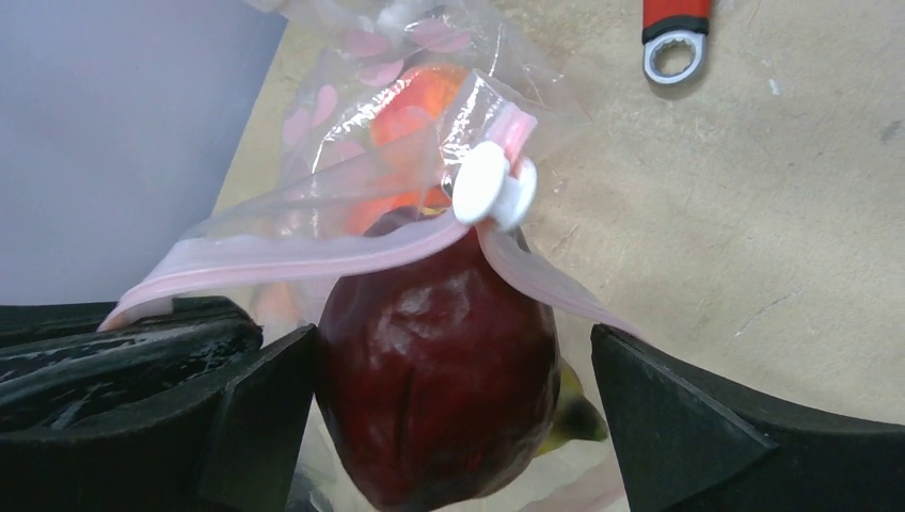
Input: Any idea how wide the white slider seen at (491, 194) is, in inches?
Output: ~0.6 in.
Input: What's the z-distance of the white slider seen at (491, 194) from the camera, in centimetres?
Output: ~8.7 cm.
